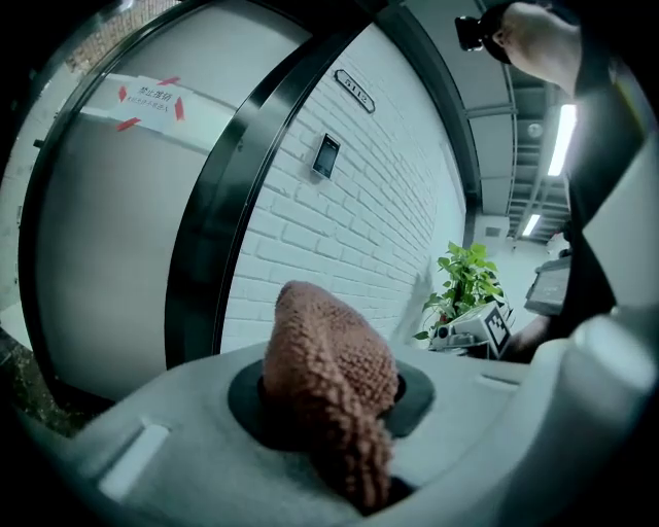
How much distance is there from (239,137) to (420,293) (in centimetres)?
158.1

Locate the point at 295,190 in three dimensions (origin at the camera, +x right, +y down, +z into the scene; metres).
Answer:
(-0.107, -0.212, 0.440)

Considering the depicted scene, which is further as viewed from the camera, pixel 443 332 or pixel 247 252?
pixel 247 252

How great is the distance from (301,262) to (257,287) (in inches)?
6.08

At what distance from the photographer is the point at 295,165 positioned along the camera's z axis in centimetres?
42.2

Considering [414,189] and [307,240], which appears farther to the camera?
[414,189]

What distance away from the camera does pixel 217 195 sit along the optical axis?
0.282 m

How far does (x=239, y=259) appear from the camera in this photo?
377mm

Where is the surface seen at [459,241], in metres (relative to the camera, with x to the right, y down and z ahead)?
(2.449, -0.370, 2.434)

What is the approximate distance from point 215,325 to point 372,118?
102.7 centimetres

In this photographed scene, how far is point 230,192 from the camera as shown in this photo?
0.298 metres

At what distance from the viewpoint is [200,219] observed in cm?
26.9

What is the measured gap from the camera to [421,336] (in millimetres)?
1151

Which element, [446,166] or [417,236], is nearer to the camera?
[417,236]

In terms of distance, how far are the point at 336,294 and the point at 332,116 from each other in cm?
70.1

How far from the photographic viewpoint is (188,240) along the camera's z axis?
0.261 metres

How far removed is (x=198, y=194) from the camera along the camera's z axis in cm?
25.6

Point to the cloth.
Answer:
(327,371)
